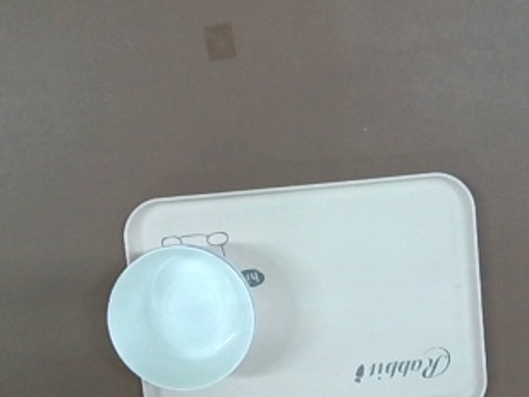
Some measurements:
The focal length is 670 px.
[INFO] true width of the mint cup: 11.9 cm
